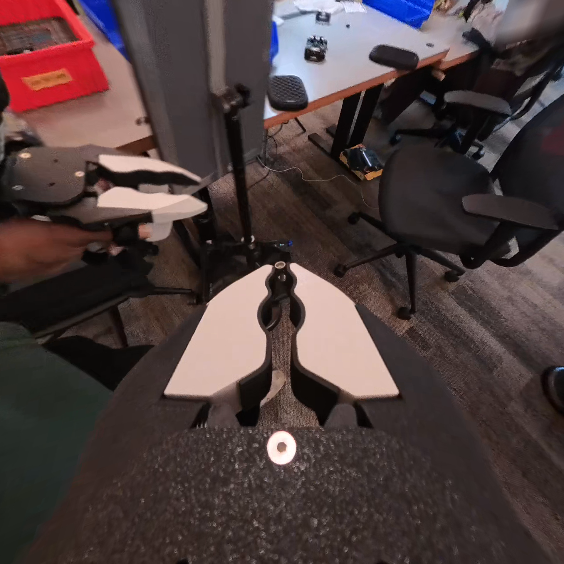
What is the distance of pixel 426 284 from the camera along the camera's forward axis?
1.307 m

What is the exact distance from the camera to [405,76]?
1.588 meters

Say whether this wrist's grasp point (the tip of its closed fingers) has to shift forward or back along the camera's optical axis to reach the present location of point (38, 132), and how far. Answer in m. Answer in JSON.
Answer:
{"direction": "forward", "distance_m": 0.413}

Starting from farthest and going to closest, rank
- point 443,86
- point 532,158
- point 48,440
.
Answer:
point 443,86, point 532,158, point 48,440

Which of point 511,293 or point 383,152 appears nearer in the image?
point 511,293

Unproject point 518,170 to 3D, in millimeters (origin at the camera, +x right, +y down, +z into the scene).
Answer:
(860, -405, 862)

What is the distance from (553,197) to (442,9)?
4.550 ft

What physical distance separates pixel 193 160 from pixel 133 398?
44.8 centimetres

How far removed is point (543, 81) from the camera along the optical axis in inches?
51.14

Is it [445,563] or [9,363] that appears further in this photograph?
[9,363]

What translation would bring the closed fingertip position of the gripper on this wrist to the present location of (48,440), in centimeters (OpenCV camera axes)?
(-13.8, 10.2, -0.5)

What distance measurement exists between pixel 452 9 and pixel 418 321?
5.652 feet

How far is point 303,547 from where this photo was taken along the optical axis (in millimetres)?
38

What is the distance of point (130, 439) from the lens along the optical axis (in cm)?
5.4

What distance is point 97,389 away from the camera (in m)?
0.196

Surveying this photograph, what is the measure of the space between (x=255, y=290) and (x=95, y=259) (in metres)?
0.277

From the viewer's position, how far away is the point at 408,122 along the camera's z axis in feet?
6.453

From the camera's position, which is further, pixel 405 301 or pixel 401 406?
pixel 405 301

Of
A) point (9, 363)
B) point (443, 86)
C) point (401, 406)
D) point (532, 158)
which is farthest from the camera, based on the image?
point (443, 86)

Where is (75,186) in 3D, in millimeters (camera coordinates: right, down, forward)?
(-174, -80, 199)

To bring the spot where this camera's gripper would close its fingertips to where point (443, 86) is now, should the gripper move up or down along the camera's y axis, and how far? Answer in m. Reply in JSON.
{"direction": "up", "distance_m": 1.099}

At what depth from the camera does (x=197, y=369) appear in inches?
2.76

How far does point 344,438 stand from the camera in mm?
51

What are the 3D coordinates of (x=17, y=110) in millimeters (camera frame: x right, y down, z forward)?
(-647, -418, 578)

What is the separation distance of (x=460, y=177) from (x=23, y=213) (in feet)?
4.215

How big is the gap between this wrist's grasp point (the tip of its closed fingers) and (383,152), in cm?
205.9

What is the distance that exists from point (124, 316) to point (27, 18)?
3.464ft
